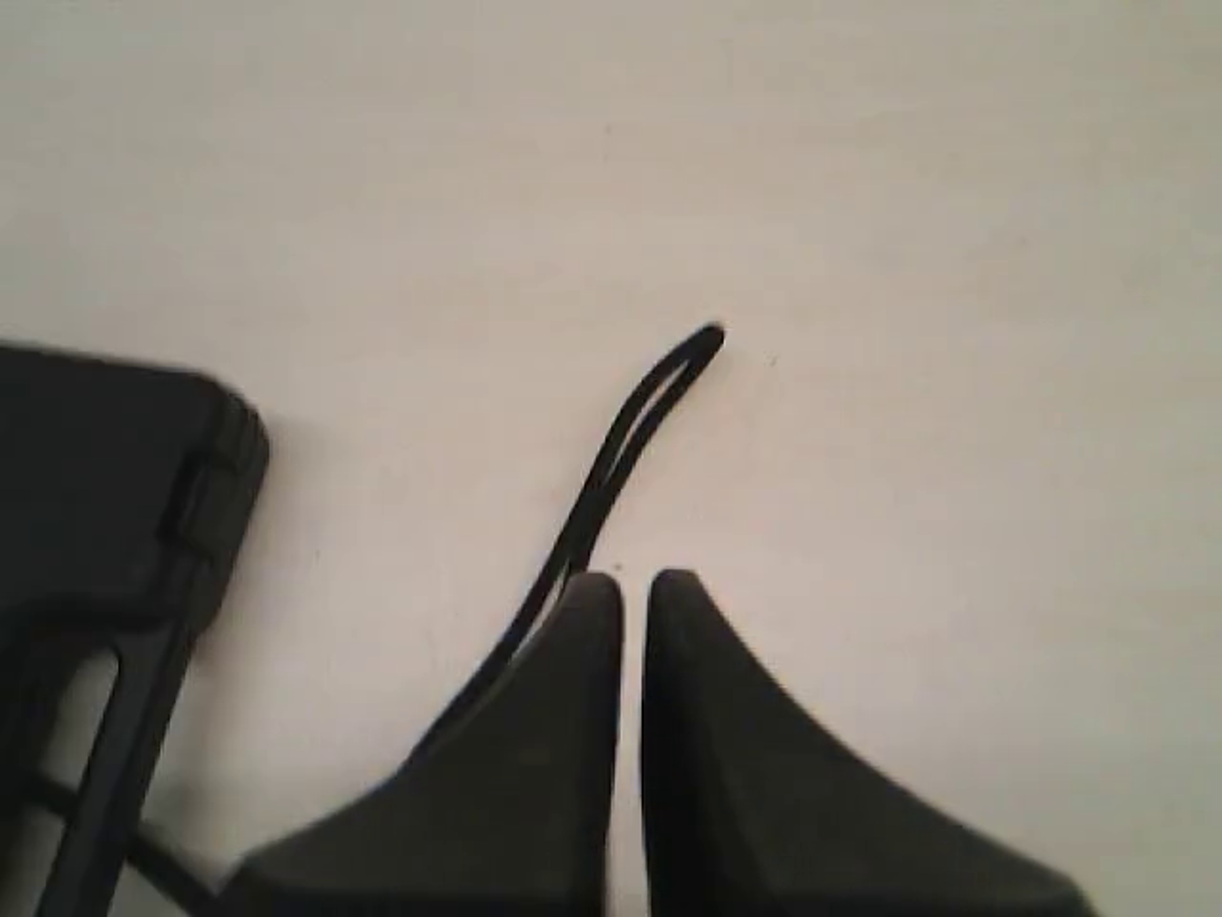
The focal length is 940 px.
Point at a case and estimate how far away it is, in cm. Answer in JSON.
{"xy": [107, 514], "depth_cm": 26.9}
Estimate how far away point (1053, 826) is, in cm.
31.9
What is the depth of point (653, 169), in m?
0.401
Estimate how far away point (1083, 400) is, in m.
0.373
